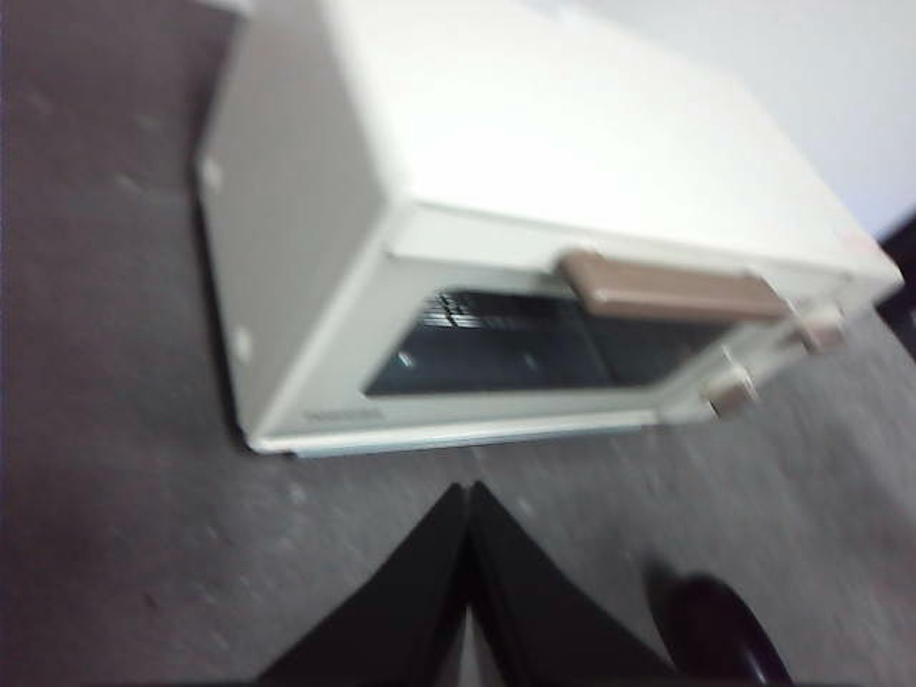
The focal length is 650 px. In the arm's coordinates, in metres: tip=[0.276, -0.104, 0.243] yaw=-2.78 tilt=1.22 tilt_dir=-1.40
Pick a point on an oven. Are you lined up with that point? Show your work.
Oven: at (473, 215)
Going straight down, the gripper lands: below the picture
Error right in the picture ≈ 0.007 m
Error up in the picture ≈ 0.124 m
Picture right, in the arm's axes = (cos(yaw), sin(yaw)) = (cos(-2.78), sin(-2.78)) = (-0.935, -0.354)
Picture up, in the arm's axes = (-sin(yaw), cos(yaw)) = (0.354, -0.935)
Move = error right × picture right + error up × picture up = 0.007 × (-0.935, -0.354) + 0.124 × (0.354, -0.935) = (0.037, -0.118) m
New position = tip + move = (0.276, -0.104) + (0.037, -0.118) = (0.313, -0.222) m
Length of the move = √(0.037² + (-0.118)²) = 0.124 m
Lined up (within 0.02 m)? 0.124 ≥ 0.02, so no
